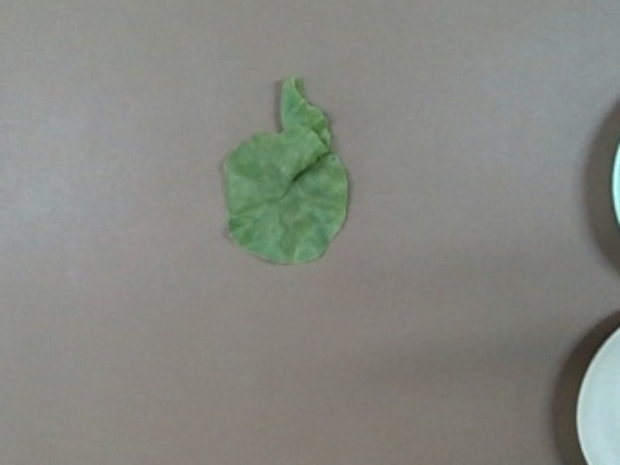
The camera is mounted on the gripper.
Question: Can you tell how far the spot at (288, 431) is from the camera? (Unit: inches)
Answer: Roughly 24.3 inches.

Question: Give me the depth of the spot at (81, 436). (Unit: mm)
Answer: I'd say 600 millimetres.

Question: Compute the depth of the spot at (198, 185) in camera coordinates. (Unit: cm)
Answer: About 60.2 centimetres from the camera.

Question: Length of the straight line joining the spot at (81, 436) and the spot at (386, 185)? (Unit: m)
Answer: Roughly 0.345 metres.

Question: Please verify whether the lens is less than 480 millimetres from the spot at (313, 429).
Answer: No.

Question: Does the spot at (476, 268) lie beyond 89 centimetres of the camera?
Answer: No.

